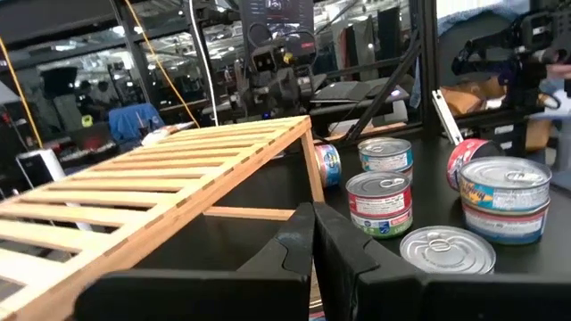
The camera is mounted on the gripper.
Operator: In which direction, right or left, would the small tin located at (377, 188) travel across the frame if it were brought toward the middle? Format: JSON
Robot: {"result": "left"}
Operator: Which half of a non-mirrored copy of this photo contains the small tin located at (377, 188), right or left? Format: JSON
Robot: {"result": "right"}
